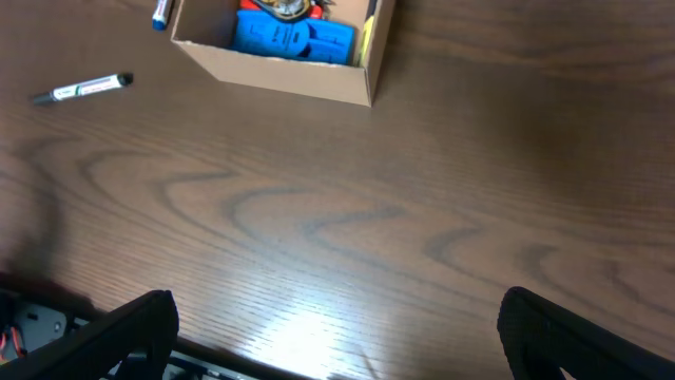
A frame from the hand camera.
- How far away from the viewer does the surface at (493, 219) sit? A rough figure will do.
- 36 cm
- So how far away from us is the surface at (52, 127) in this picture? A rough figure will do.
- 45 cm
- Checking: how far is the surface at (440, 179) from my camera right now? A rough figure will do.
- 37 cm
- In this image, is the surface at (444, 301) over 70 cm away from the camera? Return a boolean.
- false
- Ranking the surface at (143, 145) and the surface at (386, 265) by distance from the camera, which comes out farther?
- the surface at (143, 145)
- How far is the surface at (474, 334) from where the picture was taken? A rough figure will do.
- 35 cm
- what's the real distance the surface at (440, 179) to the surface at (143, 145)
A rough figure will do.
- 36 cm
